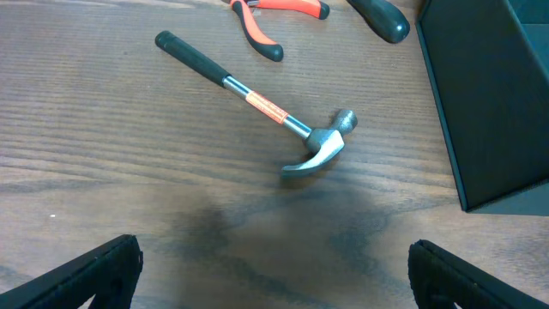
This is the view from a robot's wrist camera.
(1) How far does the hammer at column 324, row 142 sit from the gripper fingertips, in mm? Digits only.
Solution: 101
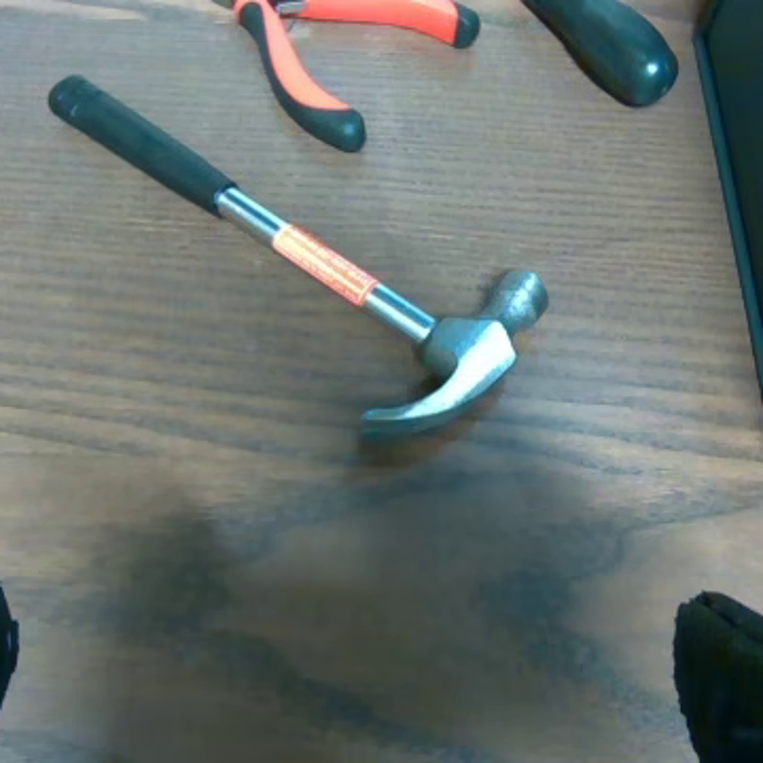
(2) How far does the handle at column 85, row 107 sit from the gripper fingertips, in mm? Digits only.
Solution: 209
